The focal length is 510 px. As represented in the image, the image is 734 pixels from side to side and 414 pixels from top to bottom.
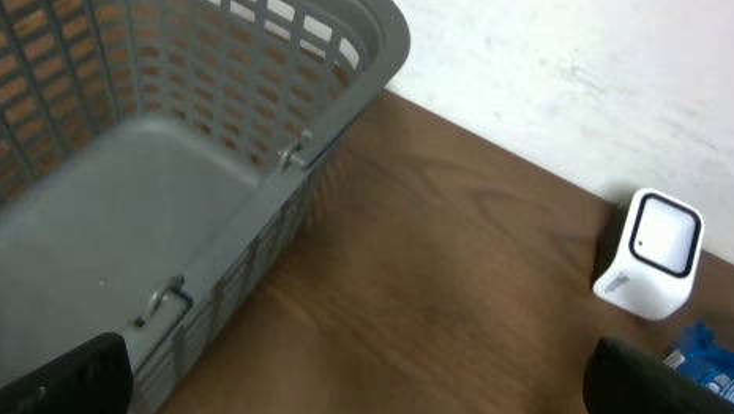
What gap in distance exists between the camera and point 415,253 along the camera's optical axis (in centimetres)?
58.4

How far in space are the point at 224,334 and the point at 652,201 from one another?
19.20 inches

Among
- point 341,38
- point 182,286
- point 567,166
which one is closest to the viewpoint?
point 182,286

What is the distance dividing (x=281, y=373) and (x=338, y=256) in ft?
0.45

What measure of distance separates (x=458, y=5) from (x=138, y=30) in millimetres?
353

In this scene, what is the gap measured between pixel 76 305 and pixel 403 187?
1.212 feet

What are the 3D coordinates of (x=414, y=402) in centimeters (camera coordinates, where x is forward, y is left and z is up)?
(49.3, -4.4, -18.3)

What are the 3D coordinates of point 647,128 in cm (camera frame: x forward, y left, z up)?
(59.9, -32.8, 9.2)

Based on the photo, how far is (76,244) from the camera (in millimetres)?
480

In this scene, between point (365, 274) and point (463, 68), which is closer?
point (365, 274)

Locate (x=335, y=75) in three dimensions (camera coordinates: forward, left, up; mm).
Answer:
(416, 26, 108)

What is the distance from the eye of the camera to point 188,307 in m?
0.22

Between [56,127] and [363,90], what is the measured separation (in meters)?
0.34

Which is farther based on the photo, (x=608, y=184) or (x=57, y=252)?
(x=608, y=184)

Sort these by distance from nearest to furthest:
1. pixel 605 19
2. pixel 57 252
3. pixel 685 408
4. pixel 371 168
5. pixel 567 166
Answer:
pixel 685 408, pixel 57 252, pixel 605 19, pixel 371 168, pixel 567 166

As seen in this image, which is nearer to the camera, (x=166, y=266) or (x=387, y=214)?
(x=166, y=266)

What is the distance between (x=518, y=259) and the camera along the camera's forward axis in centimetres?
60.9

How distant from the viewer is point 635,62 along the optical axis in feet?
1.81

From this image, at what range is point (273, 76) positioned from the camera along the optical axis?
1.541 ft

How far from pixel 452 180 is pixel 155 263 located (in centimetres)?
36.2

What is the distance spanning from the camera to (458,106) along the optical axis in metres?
0.69

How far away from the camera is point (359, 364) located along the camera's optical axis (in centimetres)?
50.0

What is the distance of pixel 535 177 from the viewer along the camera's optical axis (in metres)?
0.69
